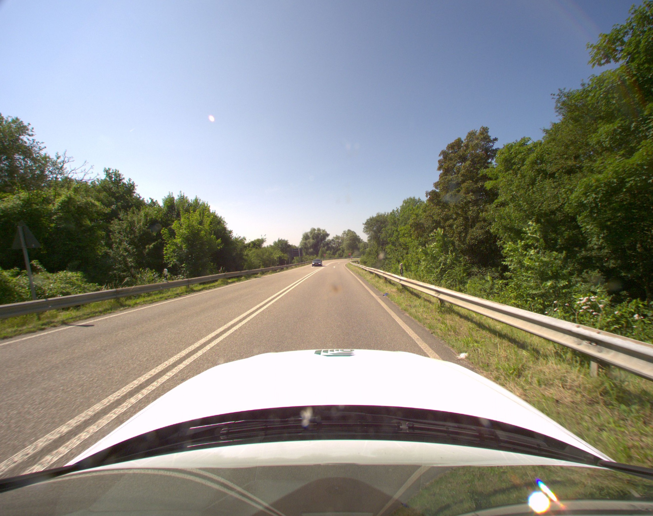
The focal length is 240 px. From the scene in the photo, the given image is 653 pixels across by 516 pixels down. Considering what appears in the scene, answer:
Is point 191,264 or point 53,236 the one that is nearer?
point 53,236

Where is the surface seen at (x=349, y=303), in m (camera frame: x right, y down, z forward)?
(0.62, 1.55, 8.10)

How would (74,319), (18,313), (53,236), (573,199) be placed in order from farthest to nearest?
(53,236) > (573,199) > (74,319) > (18,313)

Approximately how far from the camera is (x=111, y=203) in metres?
27.9

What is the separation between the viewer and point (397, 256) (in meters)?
30.4

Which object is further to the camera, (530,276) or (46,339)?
(530,276)

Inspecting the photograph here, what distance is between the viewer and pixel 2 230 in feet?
41.4

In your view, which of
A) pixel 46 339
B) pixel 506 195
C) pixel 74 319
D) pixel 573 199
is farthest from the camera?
pixel 506 195

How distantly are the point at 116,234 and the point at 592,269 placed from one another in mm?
31556

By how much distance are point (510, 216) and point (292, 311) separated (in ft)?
36.1

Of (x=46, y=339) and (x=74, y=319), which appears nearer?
(x=46, y=339)

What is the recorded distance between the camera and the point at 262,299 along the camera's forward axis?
9.33 m

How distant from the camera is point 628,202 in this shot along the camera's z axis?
30.8 ft

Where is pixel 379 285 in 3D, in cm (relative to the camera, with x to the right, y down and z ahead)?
(246, 145, 1229)

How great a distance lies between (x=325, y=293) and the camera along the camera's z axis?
35.0ft

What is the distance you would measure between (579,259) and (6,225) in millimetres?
27008

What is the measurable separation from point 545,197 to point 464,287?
5425 mm

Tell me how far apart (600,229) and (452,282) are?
220 inches

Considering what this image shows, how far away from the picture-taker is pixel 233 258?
101 feet

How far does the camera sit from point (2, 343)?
16.1 ft

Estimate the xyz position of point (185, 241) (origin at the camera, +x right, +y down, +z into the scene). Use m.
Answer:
(-11.93, -1.22, 20.04)

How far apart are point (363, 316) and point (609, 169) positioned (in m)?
8.34

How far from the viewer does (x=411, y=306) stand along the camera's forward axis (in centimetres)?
702
